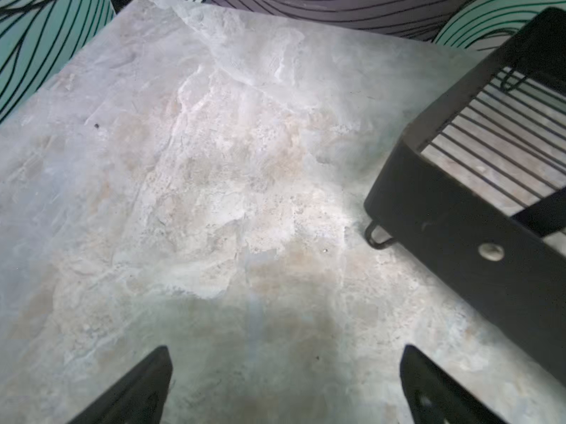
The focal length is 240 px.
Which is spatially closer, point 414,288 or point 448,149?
point 414,288

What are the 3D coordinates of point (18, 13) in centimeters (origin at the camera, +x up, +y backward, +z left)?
(17.9, -23.8, 25.5)

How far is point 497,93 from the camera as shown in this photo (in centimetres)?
25.9

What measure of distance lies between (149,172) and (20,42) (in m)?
0.217

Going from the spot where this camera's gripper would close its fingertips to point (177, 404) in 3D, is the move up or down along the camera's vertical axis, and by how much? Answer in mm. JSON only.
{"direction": "down", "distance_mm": 31}

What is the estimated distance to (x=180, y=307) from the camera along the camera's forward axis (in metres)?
0.131

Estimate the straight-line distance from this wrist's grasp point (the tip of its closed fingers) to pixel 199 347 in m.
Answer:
0.054

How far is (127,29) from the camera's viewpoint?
0.896ft

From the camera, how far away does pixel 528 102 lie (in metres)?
0.254

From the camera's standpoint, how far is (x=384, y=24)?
34.9cm

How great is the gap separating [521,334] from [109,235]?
0.224 m

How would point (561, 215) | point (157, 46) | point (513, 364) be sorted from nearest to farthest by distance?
1. point (561, 215)
2. point (513, 364)
3. point (157, 46)

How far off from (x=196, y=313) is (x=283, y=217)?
76 mm

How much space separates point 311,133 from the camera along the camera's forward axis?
0.686 ft

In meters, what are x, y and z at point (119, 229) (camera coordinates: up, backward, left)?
(-0.011, -0.152, 0.104)

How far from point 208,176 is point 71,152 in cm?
10.4

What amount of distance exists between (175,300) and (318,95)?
210 mm

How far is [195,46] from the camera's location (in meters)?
0.267

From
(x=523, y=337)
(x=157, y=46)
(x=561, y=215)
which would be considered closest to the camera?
(x=561, y=215)

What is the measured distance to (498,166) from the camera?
204 millimetres

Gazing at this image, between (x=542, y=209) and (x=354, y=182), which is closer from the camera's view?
(x=542, y=209)

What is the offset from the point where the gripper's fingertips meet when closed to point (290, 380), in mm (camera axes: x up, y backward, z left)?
(-26, -25, -4)

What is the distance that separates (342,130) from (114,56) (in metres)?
0.239

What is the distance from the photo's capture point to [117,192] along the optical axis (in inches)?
6.50

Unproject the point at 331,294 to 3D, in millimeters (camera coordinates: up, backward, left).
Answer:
(-46, -140, -29)

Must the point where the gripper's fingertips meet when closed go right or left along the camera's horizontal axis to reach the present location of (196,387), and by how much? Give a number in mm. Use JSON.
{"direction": "left", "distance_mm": 42}

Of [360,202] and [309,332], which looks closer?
[309,332]
